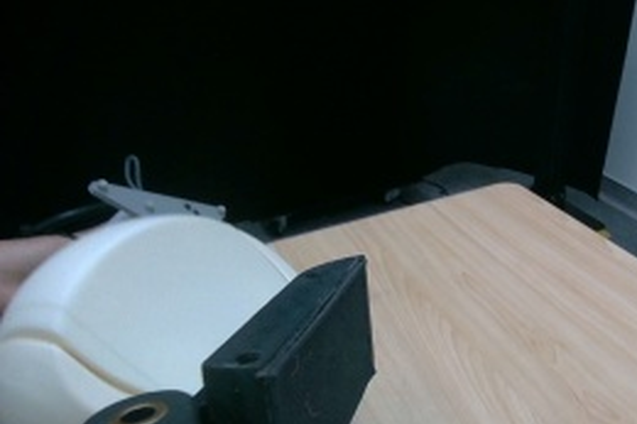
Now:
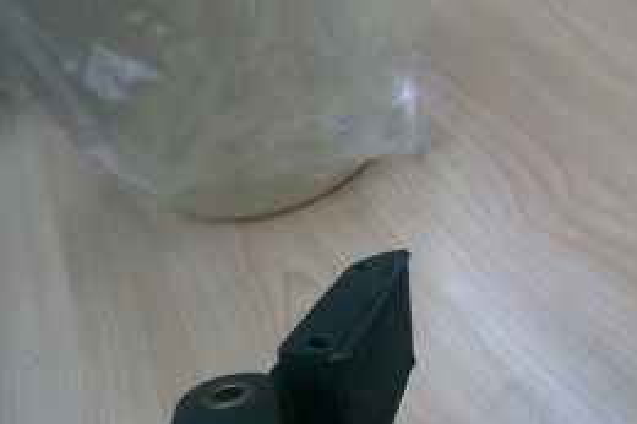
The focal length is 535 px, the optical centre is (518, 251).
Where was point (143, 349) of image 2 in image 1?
out of view
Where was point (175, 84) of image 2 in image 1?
out of view
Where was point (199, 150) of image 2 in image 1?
out of view
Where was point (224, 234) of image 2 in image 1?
out of view
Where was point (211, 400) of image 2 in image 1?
on the gripper
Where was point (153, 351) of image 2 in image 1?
out of view
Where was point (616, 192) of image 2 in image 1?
out of view
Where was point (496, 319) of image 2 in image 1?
out of view
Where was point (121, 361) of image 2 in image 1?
out of view
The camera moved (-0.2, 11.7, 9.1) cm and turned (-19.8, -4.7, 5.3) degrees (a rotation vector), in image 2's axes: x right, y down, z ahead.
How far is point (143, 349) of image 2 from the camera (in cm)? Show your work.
In image 1: out of view, so can't triangulate
Depth by eye ≈ 21.0 cm
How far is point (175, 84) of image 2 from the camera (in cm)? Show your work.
In image 1: out of view, so can't triangulate
Depth by eye ≈ 18.5 cm
